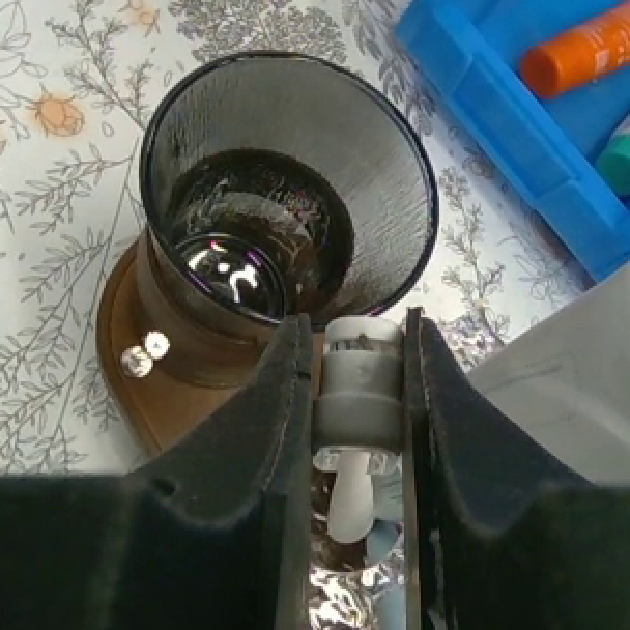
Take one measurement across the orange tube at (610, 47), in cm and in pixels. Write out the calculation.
Physical size ≈ 3.0 cm
Endpoints: (598, 17), (618, 67)
Size in the image = √((618 − 598)² + (67 − 17)²) = 54 px
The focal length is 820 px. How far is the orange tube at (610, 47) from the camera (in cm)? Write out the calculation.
Depth = focal length × physical size / size in the image = 820 × 3.0 / 54 = 45.6 cm
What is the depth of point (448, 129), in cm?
42.0
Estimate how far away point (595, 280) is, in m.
0.384
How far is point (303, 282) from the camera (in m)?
0.280
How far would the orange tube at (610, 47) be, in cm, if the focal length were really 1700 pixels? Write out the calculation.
Depth = focal length × physical size / size in the image = 1700 × 3.0 / 54 = 94.4 cm
